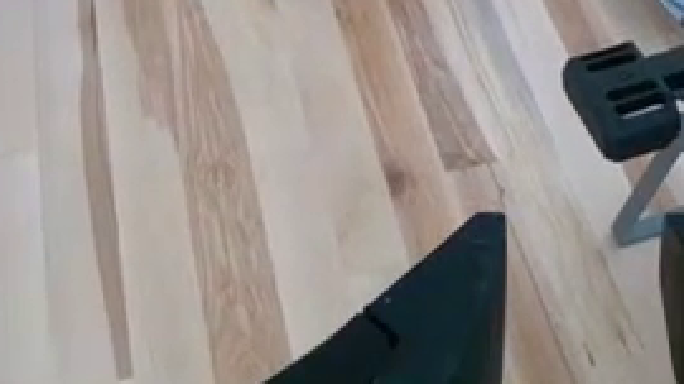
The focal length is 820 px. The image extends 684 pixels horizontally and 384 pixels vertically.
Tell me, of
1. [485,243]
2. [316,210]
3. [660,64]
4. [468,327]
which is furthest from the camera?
[316,210]

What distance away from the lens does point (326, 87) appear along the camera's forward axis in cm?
63.3

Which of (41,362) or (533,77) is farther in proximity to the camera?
(533,77)

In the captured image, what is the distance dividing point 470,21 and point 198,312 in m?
0.311

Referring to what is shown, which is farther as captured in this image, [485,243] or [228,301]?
[228,301]

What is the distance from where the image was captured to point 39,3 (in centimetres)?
67.1

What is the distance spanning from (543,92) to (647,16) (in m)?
0.135

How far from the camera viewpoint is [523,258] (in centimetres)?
56.0

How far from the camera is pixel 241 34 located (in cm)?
65.8

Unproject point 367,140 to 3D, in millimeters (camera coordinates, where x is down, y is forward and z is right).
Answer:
(-38, 608, 20)

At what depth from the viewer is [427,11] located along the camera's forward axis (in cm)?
67.1

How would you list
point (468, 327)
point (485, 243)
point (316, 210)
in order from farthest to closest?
point (316, 210) → point (485, 243) → point (468, 327)

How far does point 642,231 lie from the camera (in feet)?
1.855

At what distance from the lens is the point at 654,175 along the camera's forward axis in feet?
1.569

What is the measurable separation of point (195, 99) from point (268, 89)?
0.052 metres

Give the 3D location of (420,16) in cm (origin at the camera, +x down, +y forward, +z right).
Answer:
(-14.5, 66.8, 6.5)

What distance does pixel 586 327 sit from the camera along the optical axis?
0.535 m

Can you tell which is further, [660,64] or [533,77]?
[533,77]

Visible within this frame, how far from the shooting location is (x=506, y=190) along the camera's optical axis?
1.922 feet

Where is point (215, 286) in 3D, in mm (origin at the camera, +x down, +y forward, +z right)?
(59, 555, -76)

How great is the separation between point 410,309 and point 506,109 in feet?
1.847

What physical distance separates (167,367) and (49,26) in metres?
0.288

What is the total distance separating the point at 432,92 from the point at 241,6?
0.171 m
